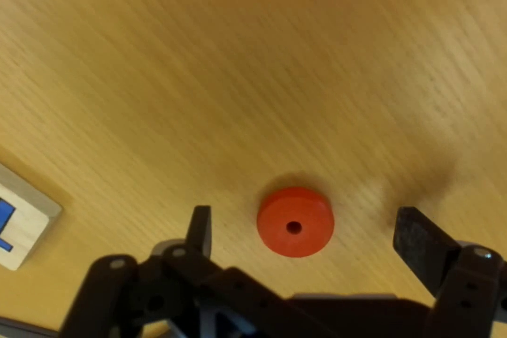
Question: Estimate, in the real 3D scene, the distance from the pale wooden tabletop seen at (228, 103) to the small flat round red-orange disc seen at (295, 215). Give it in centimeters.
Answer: 6.1 centimeters

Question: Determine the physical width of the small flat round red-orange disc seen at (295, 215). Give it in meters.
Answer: 0.037 meters

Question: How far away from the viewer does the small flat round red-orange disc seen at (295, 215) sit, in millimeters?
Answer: 163 millimeters

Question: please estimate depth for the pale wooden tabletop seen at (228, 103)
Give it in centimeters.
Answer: 15.4 centimeters

